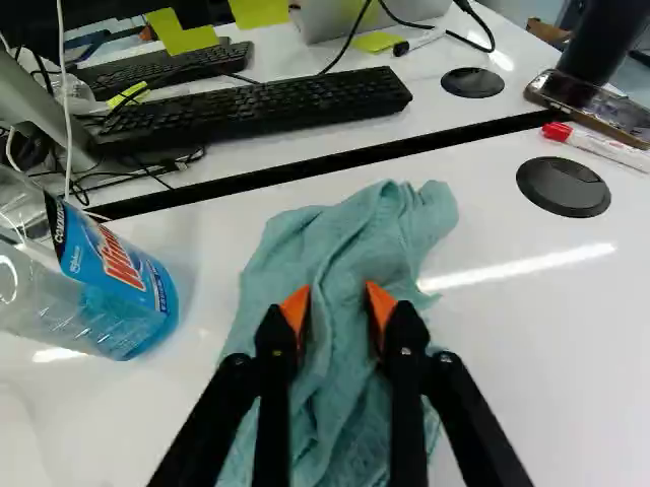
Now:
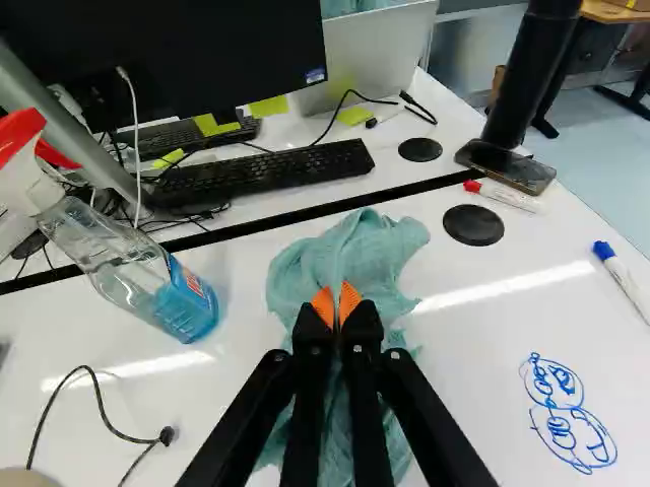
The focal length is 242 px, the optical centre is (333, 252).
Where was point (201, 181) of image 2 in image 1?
[164, 117]
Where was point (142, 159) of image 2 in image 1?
[98, 98]
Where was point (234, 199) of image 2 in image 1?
[210, 144]
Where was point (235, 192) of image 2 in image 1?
[212, 134]
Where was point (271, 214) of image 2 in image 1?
[262, 166]
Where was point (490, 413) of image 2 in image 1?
out of view
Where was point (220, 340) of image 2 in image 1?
[178, 355]
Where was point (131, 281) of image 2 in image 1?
out of view
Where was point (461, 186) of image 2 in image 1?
[539, 131]
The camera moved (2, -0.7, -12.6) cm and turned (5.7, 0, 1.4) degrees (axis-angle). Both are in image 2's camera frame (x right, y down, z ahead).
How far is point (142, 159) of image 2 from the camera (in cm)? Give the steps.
In image 1: (98, 98)
Lens distortion: too large to triangulate
Depth ≈ 59.6 cm
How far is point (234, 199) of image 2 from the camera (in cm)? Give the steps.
In image 1: (210, 144)
Lens distortion: small
Corrected for the turn = (210, 144) rotated by (-5.7, 0, -1.4) degrees = (212, 175)
Parallax in y = 175 − 199 = -24 px
Pixels from centre = 175 − 252 = -77 px
Depth = (focal length × move down − pixels from centre × move ahead) / parallax = (242 × (-0.7) − (-77) × (-12.6)) / (-24) = (-169.4 − 970.2) / (-24) = -1139.6 / (-24) = 47.5 cm
